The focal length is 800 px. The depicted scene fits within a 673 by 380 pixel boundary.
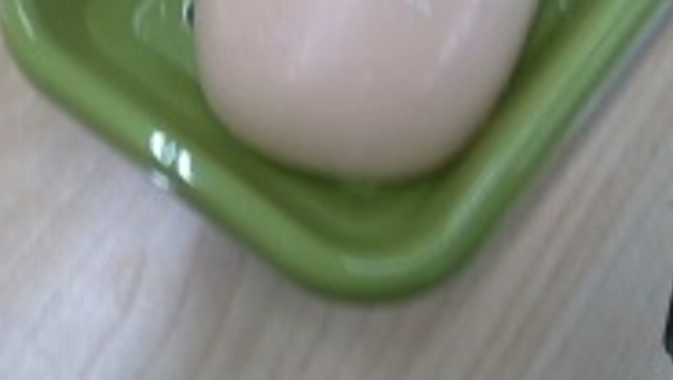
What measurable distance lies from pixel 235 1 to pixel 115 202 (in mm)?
56

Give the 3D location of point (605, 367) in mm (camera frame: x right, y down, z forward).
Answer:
(51, 34, 159)

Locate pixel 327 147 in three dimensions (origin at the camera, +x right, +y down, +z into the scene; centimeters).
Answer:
(-0.2, -0.7, 12.8)

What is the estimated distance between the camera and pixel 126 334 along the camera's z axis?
0.520ft

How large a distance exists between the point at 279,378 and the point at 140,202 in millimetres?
45

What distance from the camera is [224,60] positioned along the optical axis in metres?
0.13

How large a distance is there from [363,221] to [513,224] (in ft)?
0.13

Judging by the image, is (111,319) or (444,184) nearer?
(444,184)

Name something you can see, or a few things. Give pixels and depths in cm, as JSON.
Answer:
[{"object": "glossy green rectangular soap dish", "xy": [78, 52], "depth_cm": 12.9}]

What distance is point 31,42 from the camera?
123 mm

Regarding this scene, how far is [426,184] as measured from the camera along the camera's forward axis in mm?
137

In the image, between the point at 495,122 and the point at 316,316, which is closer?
the point at 495,122

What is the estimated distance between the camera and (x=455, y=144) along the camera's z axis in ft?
0.43

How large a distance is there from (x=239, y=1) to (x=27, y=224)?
0.231ft

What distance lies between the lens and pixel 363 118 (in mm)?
125

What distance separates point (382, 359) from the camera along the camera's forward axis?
158 millimetres

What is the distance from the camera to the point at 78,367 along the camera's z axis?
15.8 centimetres
